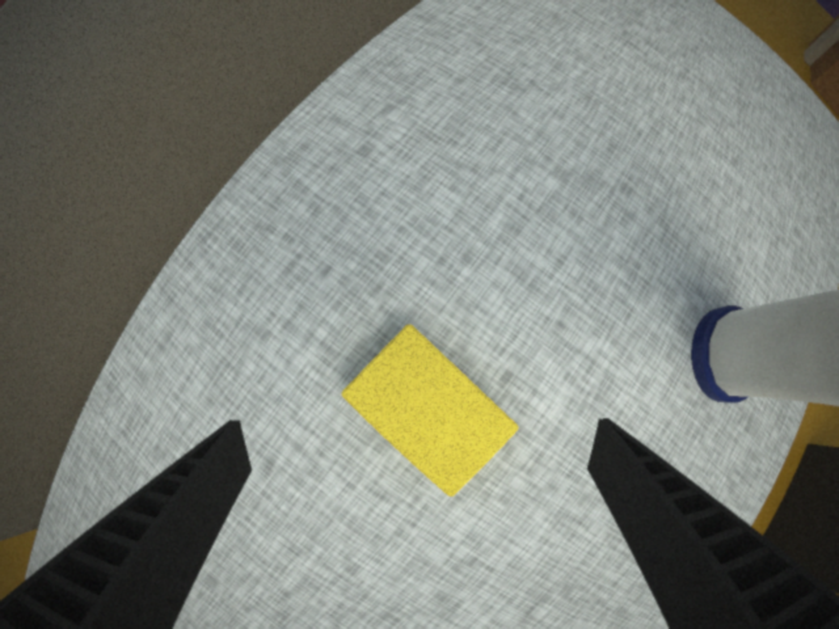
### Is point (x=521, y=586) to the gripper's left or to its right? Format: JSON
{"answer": "right"}

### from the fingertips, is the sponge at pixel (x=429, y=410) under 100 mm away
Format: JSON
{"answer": false}

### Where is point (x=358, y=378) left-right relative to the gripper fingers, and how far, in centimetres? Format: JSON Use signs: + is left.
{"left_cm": 4.1}

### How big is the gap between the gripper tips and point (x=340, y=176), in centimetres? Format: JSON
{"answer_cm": 28.0}

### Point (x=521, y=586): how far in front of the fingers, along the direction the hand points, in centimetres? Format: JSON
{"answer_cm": 11.5}

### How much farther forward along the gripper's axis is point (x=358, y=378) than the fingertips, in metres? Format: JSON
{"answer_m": 0.162}

